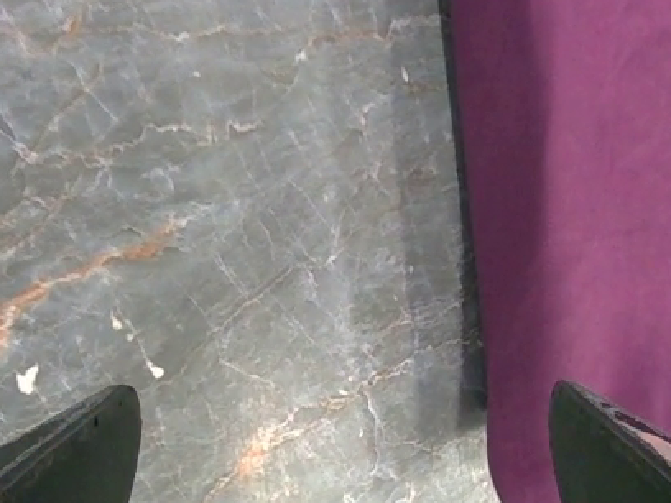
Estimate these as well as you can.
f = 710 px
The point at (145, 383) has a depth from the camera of 28 centimetres.
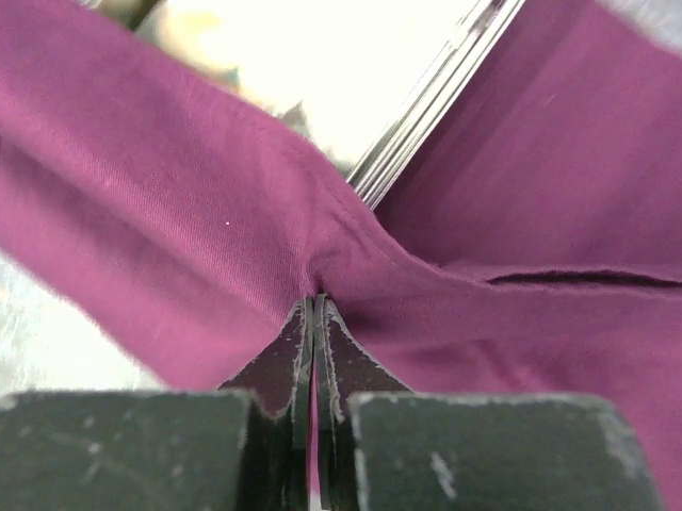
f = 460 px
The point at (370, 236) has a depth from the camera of 17 centimetres.
